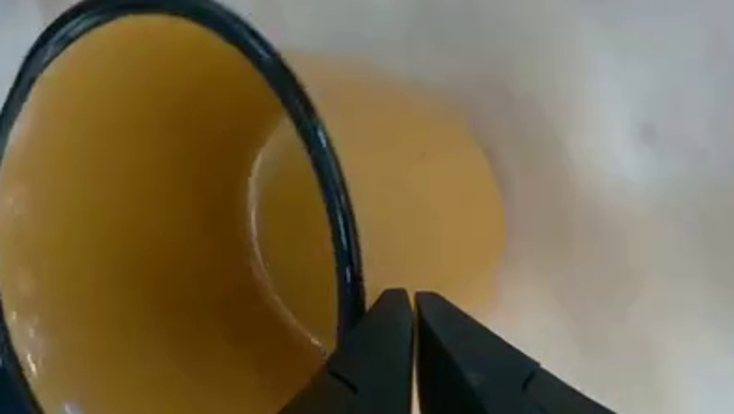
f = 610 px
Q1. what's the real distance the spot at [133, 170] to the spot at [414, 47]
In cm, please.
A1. roughly 9.4 centimetres

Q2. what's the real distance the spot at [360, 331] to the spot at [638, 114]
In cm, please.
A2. roughly 11.5 centimetres

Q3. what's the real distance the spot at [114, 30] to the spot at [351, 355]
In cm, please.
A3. roughly 9.4 centimetres

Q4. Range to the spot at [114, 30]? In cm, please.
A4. roughly 13.1 centimetres

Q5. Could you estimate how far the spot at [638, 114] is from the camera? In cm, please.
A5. roughly 16.3 centimetres

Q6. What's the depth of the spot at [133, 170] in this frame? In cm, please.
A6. roughly 17.1 centimetres

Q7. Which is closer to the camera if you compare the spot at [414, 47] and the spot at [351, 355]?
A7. the spot at [351, 355]

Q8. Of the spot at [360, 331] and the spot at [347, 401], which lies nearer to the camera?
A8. the spot at [347, 401]

